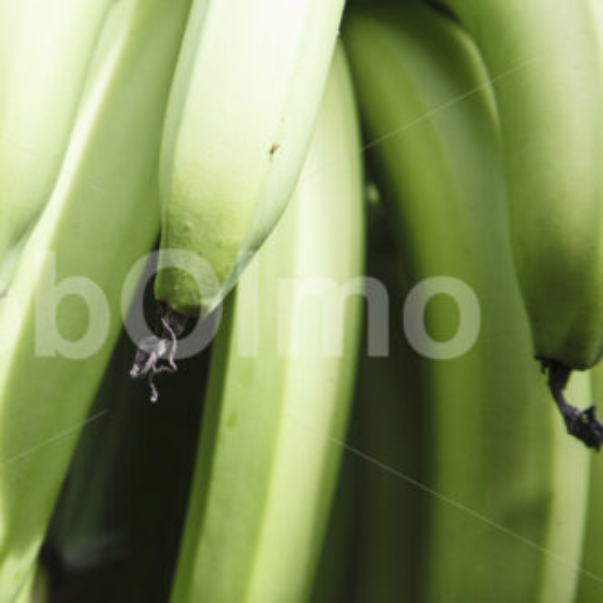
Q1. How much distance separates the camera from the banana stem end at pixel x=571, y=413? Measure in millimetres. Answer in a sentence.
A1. In this image, the depth of the banana stem end at pixel x=571, y=413 is roughly 223mm.

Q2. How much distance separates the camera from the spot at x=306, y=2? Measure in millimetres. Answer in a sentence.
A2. In this image, the depth of the spot at x=306, y=2 is roughly 221mm.

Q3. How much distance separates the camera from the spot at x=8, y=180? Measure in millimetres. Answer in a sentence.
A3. In this image, the depth of the spot at x=8, y=180 is roughly 212mm.

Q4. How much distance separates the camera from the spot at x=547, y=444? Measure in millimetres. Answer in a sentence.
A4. In this image, the depth of the spot at x=547, y=444 is roughly 251mm.

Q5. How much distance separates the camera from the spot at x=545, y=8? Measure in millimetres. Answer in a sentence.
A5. In this image, the depth of the spot at x=545, y=8 is roughly 241mm.

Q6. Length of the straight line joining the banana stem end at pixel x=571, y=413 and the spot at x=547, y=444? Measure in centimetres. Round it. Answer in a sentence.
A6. Measured point to point, the banana stem end at pixel x=571, y=413 and the spot at x=547, y=444 are 3cm apart.

